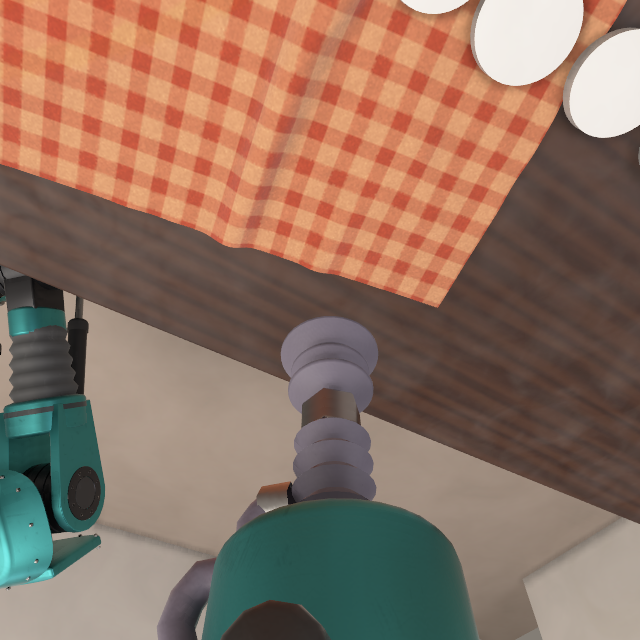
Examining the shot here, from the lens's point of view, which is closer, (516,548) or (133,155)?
(133,155)

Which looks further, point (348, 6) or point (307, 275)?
point (307, 275)

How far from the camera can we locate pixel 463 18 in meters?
0.32

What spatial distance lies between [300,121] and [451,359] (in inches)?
10.80

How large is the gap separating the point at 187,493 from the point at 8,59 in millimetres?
1762

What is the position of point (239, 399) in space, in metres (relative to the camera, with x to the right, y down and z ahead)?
(-0.259, 0.256, 1.560)

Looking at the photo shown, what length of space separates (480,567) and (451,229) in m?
2.20

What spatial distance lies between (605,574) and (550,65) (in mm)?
2188

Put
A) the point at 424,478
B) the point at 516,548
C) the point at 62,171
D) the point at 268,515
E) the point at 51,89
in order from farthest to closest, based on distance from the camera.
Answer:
1. the point at 516,548
2. the point at 424,478
3. the point at 62,171
4. the point at 51,89
5. the point at 268,515

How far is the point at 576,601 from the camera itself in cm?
196.1

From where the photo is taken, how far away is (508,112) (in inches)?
13.90

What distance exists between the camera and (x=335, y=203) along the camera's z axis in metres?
0.39

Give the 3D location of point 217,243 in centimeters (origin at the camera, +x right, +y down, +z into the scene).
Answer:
(-8.8, -6.6, 41.7)

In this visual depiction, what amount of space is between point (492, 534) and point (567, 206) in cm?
195.8

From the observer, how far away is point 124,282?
0.44m

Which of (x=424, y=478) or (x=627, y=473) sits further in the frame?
(x=424, y=478)

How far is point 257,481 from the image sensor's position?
5.935ft

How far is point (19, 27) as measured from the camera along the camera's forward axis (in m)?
0.32

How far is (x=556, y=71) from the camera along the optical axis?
0.34 metres

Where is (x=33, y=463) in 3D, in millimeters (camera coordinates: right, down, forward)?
(-456, 229, 773)

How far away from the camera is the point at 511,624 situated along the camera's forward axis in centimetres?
249.7

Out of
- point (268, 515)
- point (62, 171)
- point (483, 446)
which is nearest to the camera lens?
point (268, 515)

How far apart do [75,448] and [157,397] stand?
819 millimetres
